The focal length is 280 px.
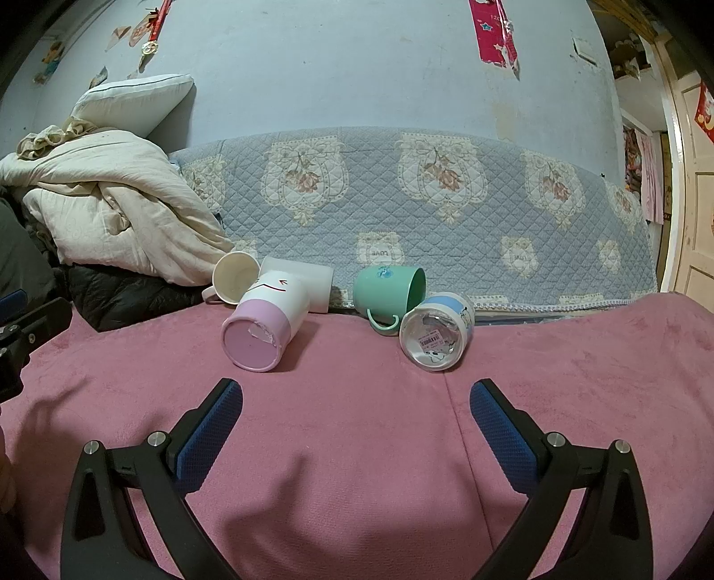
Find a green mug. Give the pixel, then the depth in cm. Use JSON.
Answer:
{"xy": [388, 292], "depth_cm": 36.8}

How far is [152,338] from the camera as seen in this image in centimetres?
27.0

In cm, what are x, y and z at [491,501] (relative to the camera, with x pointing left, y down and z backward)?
(-9.7, 14.4, -14.0)

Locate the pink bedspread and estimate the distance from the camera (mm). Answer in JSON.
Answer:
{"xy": [357, 446], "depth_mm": 182}

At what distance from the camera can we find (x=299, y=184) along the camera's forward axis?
53.2cm

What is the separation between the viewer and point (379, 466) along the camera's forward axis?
0.548 ft

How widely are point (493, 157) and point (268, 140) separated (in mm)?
502

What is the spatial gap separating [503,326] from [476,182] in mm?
300

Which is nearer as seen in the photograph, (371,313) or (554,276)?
(371,313)

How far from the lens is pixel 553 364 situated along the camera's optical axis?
26.4 cm

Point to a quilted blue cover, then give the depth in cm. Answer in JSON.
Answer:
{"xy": [402, 201], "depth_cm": 51.0}

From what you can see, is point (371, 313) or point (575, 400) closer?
point (575, 400)

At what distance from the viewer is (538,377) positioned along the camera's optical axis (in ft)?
0.811

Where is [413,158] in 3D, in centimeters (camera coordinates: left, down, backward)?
(-11.6, -29.1, -49.9)

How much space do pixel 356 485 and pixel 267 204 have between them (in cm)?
54.0

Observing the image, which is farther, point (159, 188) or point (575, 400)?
point (159, 188)

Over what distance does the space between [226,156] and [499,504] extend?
29.77 inches

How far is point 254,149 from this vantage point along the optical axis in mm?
529

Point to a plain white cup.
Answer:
(313, 286)

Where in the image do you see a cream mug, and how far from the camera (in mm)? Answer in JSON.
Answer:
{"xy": [234, 279], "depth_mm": 398}

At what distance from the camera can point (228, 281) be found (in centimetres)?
39.5

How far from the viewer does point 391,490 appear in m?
0.147

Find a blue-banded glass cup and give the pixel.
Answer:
[437,333]
